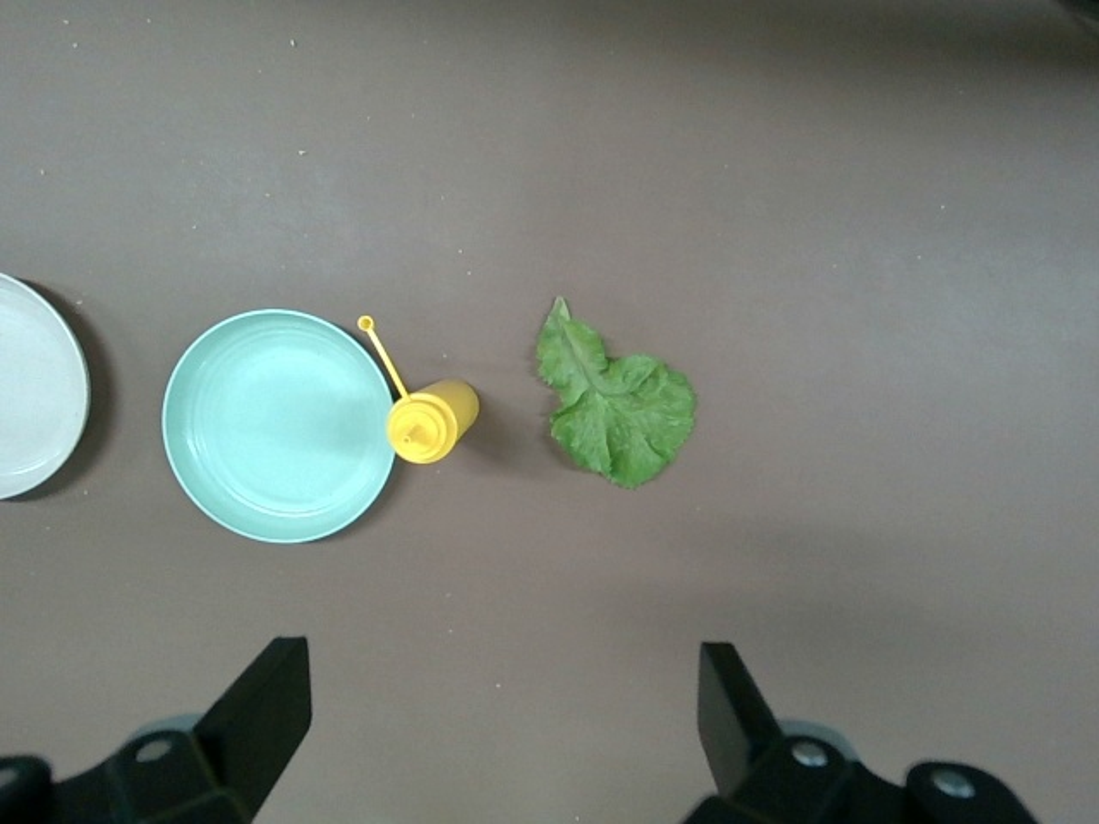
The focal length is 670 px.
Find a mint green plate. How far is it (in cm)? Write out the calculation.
Location: (277, 402)
Endpoints: (274, 309), (281, 541)
Apparent size = √((281 - 274)² + (541 - 309)²) = 232 px
True size ≈ 19.7 cm
Distance = focal length · true size / apparent size = 670 · 19.7 / 232 = 56.9 cm
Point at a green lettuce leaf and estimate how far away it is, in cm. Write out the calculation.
Location: (624, 419)
Endpoints: (537, 361), (677, 449)
Apparent size = √((677 - 537)² + (449 - 361)²) = 165 px
True size ≈ 14.2 cm
Distance = focal length · true size / apparent size = 670 · 14.2 / 165 = 57.7 cm
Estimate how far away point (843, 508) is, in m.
0.59
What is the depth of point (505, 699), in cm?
61.1
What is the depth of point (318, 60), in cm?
55.0
